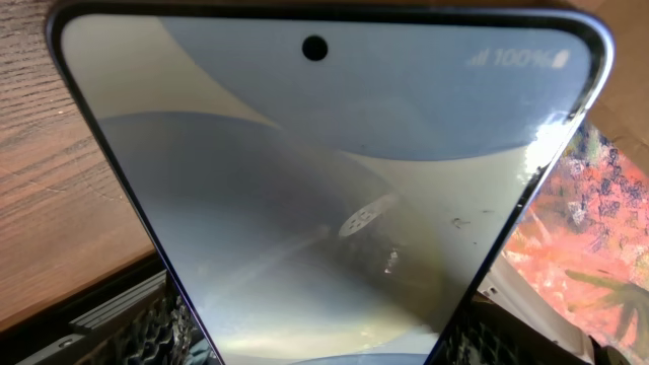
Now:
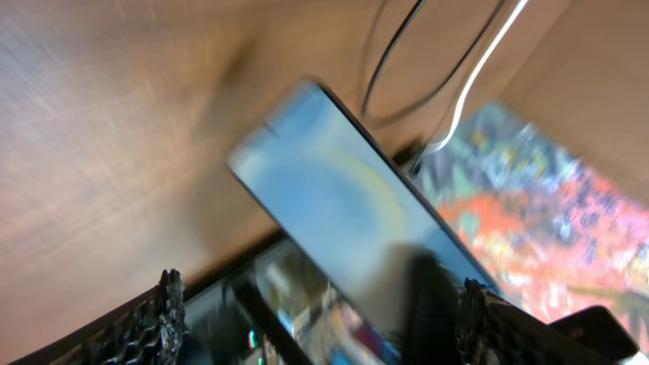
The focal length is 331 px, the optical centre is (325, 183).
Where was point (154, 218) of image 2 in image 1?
hidden
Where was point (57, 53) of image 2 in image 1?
out of view
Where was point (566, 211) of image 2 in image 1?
[586, 195]
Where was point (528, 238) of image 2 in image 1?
[537, 218]
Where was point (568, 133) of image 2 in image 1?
[611, 112]
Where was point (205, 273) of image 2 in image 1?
hidden
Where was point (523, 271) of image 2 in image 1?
[524, 249]
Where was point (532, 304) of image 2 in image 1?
[526, 280]
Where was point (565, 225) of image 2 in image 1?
[580, 209]
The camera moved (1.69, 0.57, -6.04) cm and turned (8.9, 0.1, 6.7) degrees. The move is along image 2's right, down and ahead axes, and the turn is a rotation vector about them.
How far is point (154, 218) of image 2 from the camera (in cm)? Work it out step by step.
In image 1: hidden, so can't triangulate
Estimated depth ≈ 24.4 cm
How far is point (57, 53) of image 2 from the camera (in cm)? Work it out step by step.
In image 1: out of view, so can't triangulate
Estimated depth ≈ 12.9 cm
